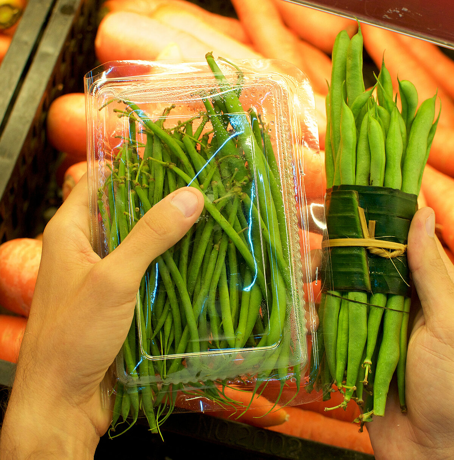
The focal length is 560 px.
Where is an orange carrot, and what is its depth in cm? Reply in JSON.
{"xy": [150, 40], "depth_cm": 36.4}
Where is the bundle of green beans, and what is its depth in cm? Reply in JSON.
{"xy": [387, 176], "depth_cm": 26.5}
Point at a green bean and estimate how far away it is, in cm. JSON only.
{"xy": [338, 86], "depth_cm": 27.8}
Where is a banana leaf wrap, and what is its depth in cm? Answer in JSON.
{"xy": [359, 257], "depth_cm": 25.7}
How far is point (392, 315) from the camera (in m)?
0.255
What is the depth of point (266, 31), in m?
0.372
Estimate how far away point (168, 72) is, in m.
0.274
